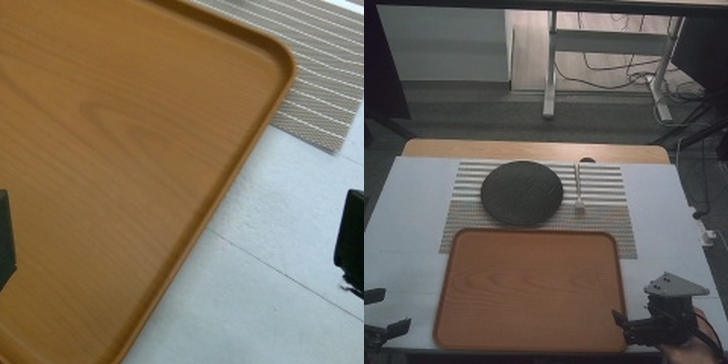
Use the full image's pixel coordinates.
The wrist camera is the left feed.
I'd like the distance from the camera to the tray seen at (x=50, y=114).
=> 8.5 inches.
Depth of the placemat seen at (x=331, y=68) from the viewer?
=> 10.3 inches.
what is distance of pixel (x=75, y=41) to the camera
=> 9.7 inches.
